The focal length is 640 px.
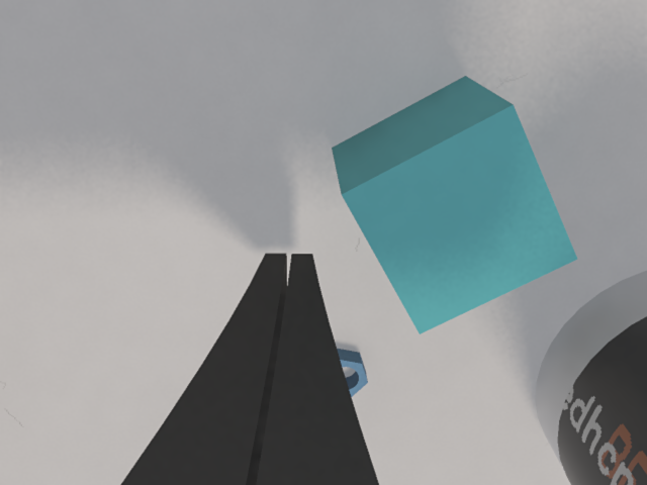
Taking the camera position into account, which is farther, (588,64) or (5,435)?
(5,435)

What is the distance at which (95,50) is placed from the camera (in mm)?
123

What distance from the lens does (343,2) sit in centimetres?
12.2

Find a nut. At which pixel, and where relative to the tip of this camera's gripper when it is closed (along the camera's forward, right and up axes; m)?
(359, 369), offset (0.023, 0.015, -0.021)

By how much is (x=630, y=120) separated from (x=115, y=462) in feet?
0.48

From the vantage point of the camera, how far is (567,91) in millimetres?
130

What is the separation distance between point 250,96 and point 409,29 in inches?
1.34

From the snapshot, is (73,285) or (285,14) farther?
(73,285)

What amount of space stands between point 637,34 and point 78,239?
0.12 metres

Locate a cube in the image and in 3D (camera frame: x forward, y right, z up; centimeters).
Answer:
(452, 202), at (10.6, 2.1, 0.7)

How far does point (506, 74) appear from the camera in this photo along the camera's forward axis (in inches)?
5.06

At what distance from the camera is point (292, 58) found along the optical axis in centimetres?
12.5

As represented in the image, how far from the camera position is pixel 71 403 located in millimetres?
155

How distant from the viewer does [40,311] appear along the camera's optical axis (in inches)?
5.70

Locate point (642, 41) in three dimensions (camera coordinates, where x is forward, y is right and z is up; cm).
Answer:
(12.7, 6.3, 4.0)

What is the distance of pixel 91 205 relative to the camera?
13.6 centimetres

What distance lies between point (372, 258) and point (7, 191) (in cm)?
7.9

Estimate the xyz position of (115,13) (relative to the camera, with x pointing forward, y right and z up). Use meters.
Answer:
(0.121, -0.039, 0.043)
